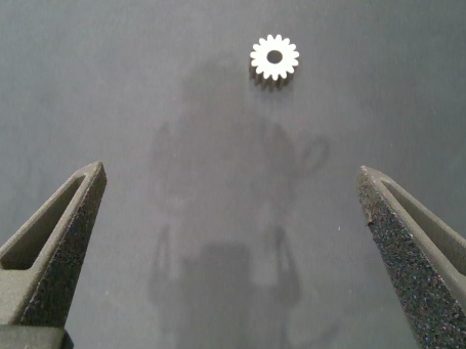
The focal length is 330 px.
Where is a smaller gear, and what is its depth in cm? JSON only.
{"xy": [274, 55], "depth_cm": 30.1}
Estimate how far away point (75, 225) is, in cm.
9.4
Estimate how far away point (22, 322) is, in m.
0.066
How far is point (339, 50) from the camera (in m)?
0.317
